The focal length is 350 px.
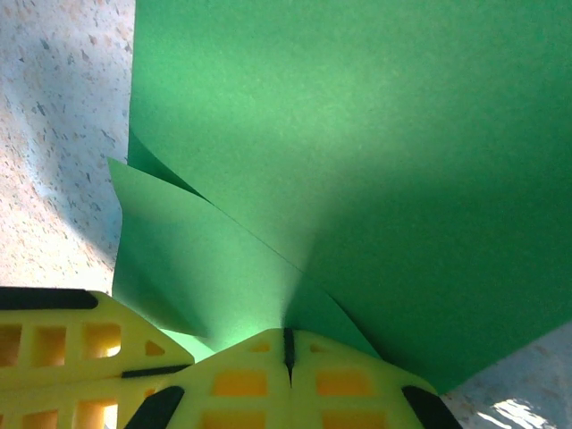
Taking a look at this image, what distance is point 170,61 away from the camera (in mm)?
77

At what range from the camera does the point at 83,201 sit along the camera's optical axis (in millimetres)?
134

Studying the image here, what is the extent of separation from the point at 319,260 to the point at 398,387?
0.03 metres

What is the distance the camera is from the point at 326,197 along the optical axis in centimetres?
6.9

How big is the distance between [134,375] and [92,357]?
0.01 m

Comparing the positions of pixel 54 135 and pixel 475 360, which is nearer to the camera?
pixel 475 360

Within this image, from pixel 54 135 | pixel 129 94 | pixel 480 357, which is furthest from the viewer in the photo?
pixel 54 135

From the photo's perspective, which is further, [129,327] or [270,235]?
[129,327]

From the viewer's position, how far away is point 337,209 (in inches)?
2.69

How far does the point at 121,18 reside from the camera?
0.08 m

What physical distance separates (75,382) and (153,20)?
9.0 cm

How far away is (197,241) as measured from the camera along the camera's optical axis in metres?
0.10

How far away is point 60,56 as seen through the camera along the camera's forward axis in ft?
0.34

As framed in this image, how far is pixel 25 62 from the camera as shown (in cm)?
11.6

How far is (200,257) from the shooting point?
0.329 feet

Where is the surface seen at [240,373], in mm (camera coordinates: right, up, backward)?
(-9, -31, -70)

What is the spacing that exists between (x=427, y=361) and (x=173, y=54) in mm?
84

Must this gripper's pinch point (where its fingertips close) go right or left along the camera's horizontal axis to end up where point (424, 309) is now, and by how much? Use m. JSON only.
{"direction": "right", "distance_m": 0.024}

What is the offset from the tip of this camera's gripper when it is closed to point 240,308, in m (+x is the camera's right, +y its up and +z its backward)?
(-0.015, 0.009, -0.007)

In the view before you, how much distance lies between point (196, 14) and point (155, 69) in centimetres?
1.9

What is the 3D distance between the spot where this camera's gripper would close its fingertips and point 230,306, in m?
0.02

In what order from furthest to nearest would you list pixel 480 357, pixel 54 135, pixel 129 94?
pixel 54 135 > pixel 129 94 > pixel 480 357

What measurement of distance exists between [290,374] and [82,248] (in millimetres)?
127

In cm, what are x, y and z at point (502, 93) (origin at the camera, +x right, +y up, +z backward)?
(2.9, 1.7, -4.6)

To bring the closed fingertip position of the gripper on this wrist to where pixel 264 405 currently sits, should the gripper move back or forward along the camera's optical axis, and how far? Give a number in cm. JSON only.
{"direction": "back", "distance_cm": 3.5}

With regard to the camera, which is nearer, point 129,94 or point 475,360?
point 475,360

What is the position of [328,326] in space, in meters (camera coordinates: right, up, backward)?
(0.010, -0.025, -0.082)
